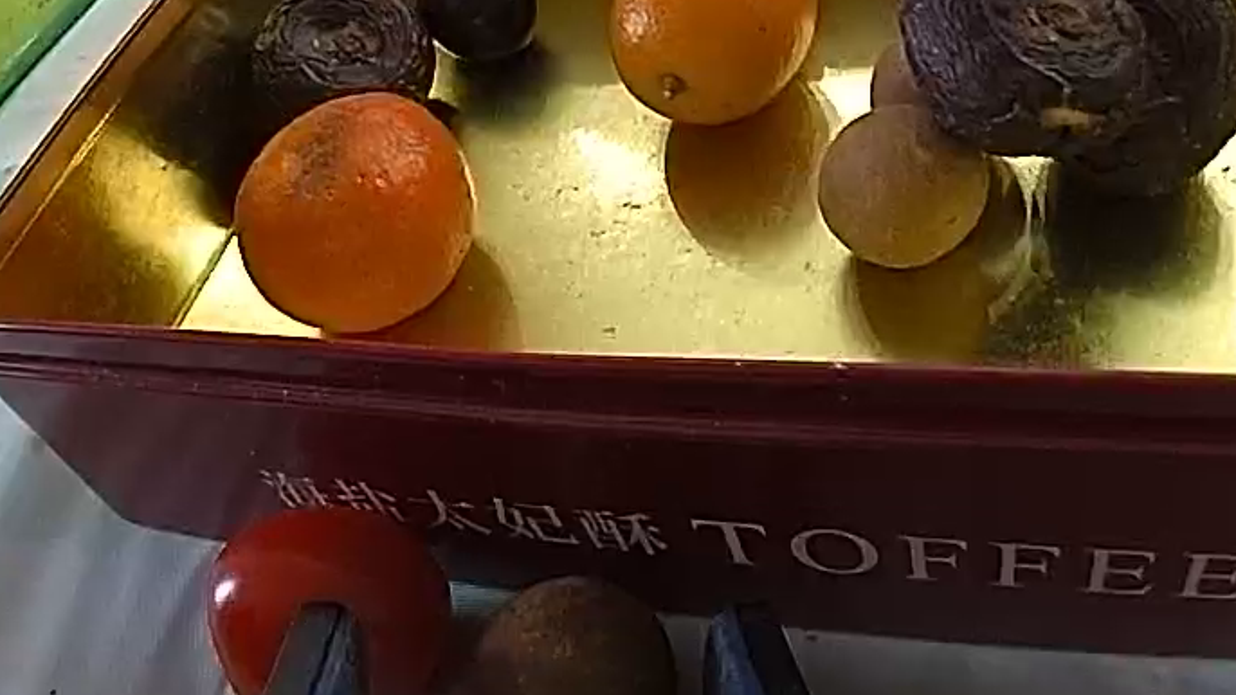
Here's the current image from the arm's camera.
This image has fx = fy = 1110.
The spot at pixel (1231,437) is 45 mm above the tabletop.
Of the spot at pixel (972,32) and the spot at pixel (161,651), the spot at pixel (972,32) is higher.
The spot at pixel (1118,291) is 0 mm above the tabletop.
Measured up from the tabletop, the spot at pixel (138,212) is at 25 mm.
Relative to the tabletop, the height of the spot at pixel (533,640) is 20 mm.
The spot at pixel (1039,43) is 37 mm above the tabletop.
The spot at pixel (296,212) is 28 mm above the tabletop.
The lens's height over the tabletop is 125 mm.
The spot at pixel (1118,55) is 33 mm above the tabletop.
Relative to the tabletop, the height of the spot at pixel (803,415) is 46 mm.
